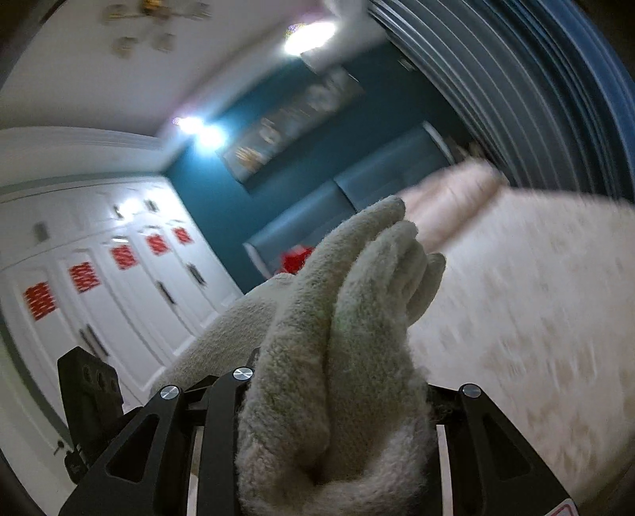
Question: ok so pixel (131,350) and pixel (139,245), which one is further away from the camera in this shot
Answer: Pixel (139,245).

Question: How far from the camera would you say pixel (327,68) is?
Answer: Approx. 1.7 m.

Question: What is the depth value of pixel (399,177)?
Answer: Approx. 1.8 m.

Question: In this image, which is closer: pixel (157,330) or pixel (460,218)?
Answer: Pixel (460,218).

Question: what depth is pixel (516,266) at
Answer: Approx. 0.6 m.

